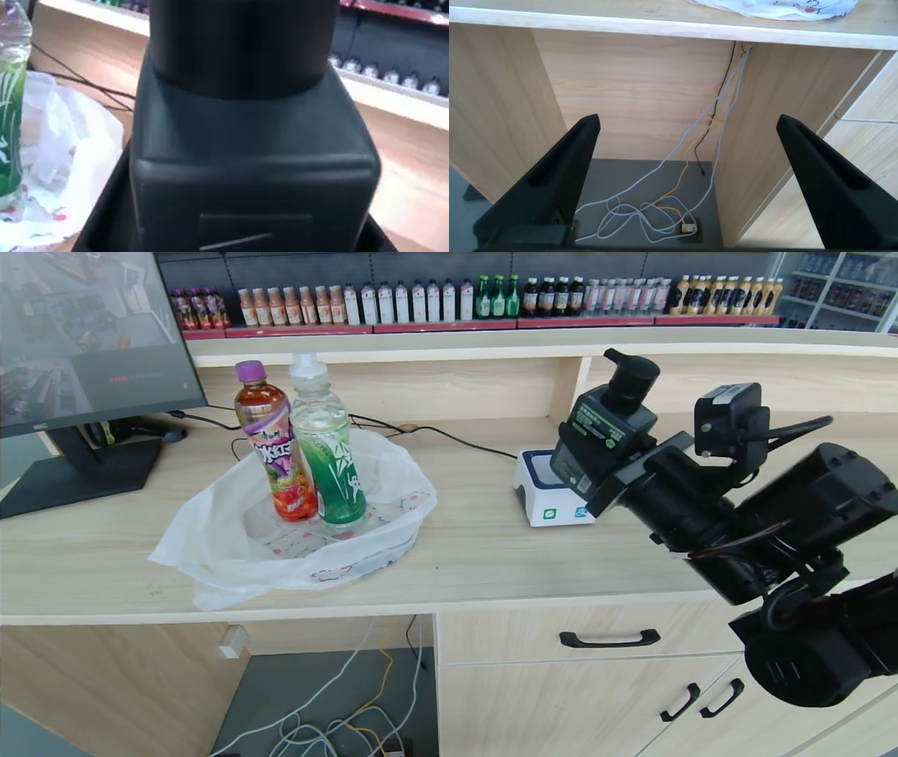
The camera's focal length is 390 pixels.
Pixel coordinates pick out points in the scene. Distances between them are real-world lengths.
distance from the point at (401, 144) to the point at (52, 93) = 43.3 centimetres
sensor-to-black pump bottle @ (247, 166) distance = 5.6 centimetres
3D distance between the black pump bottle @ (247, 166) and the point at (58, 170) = 37.0 centimetres
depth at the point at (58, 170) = 38.1 centimetres
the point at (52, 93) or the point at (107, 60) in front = the point at (52, 93)
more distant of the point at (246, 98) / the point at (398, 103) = the point at (398, 103)
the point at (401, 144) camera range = 50.9 centimetres
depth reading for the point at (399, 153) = 51.2 centimetres
